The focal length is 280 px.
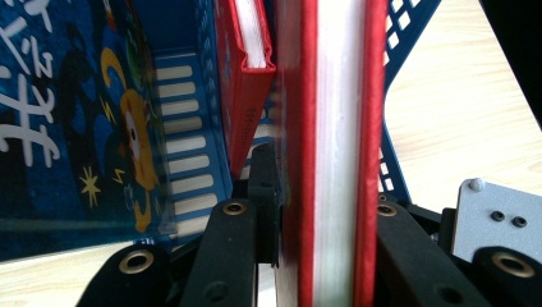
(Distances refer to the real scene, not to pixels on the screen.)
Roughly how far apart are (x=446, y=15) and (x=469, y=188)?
47.2cm

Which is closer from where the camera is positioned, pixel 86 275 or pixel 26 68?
pixel 26 68

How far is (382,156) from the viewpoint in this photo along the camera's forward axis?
11.45 inches

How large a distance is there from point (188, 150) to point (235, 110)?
0.223 metres

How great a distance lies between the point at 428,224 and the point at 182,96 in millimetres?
291

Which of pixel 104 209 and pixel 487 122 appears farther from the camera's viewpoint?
pixel 487 122

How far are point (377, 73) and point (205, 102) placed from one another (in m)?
0.314

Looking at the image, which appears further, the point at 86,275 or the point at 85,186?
the point at 86,275

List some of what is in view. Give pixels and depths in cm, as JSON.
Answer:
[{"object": "blue book", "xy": [65, 115], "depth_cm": 11.0}]

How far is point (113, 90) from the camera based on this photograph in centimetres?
17.0

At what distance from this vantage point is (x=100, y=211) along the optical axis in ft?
0.412

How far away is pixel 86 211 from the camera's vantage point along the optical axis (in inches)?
4.47

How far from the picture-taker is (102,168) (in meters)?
0.136

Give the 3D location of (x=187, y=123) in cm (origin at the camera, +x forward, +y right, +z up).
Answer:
(33.4, -9.9, 3.5)

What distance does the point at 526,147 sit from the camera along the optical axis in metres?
0.420

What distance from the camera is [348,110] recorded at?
0.051m

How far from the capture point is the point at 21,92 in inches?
3.39

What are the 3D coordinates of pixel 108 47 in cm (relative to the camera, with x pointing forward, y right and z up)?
(17.3, -10.1, 6.6)
